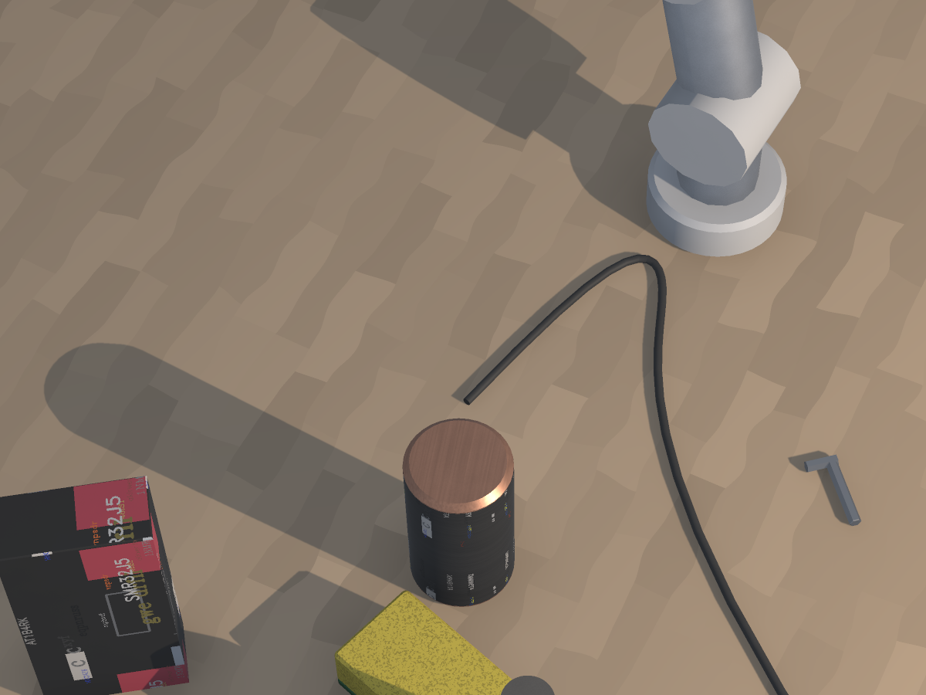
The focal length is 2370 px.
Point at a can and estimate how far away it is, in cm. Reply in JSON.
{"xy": [460, 511], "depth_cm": 138.7}
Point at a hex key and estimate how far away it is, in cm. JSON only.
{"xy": [837, 483], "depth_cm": 152.4}
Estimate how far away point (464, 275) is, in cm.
163.3
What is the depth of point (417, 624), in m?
1.437
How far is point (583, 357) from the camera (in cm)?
159.2
